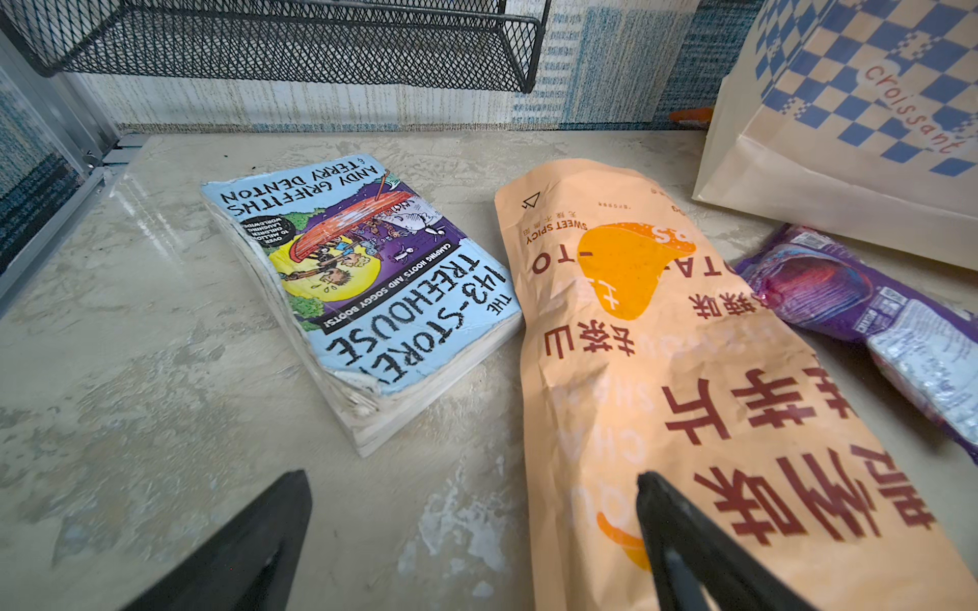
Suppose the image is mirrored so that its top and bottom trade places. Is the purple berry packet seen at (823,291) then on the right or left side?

right

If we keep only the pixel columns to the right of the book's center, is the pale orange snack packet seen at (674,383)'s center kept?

yes

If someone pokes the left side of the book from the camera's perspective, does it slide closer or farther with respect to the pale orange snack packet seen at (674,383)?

closer

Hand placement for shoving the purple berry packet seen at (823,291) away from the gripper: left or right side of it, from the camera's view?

left

